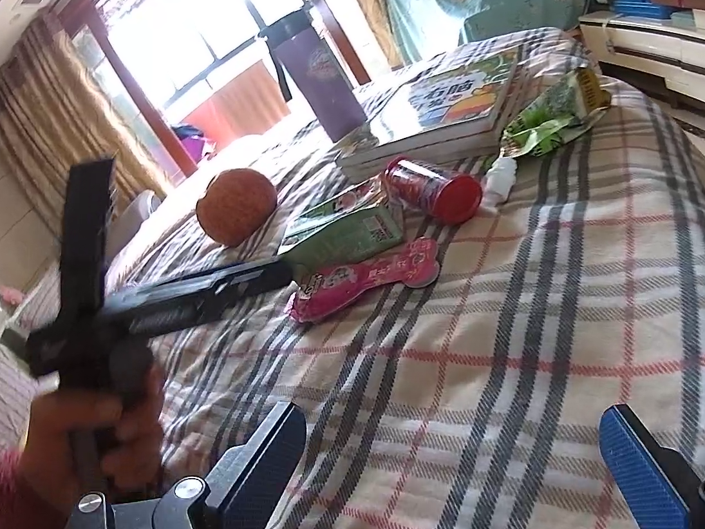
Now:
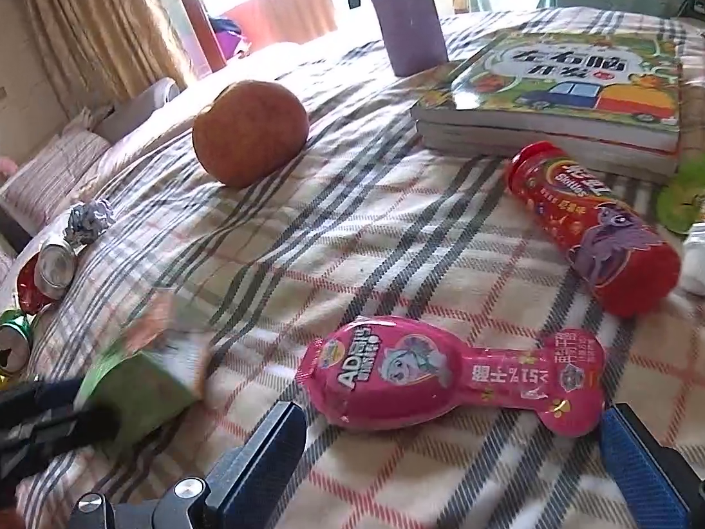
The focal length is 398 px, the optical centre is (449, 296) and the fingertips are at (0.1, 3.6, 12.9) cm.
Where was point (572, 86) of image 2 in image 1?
[431, 113]
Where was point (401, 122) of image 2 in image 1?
[335, 172]
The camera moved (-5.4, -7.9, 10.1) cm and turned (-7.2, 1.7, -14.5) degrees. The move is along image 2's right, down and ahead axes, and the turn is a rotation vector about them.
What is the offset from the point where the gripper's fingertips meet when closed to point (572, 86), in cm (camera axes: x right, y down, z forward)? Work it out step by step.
Same point in image 1: (431, 113)
Lens distortion: too large to triangulate
Depth by eye: about 21.4 cm
Right of the camera: about 7.6 cm
Down from the camera: about -13.0 cm
Offset = (right, down, depth) - fingertips = (7.6, -13.0, 21.4) - (0.1, 3.6, 12.9) = (7.5, -16.6, 8.5) cm
Between the fingers? no
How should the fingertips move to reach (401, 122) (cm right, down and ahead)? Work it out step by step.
Same point in image 1: (335, 172)
Lens distortion: too large to triangulate
Depth by eye: about 26.7 cm
Right of the camera: about -3.5 cm
Down from the camera: about -12.6 cm
Offset = (right, down, depth) - fingertips = (-3.5, -12.6, 26.7) - (0.1, 3.6, 12.9) = (-3.6, -16.2, 13.8) cm
Between the fingers? no
